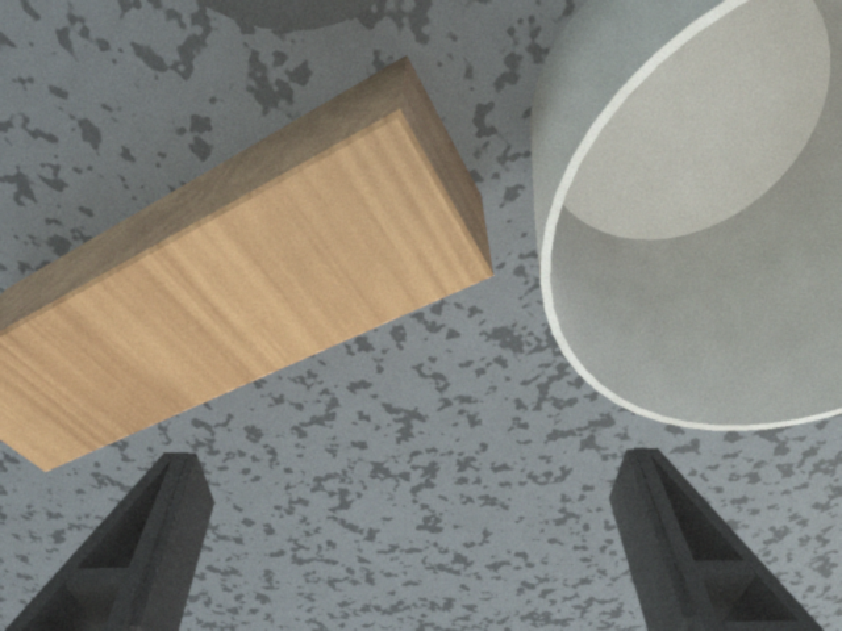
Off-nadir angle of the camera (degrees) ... 37
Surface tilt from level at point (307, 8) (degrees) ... 0
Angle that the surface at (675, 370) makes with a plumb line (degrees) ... 6
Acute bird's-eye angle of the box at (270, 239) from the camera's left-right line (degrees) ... 29
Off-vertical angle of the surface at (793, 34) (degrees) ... 90
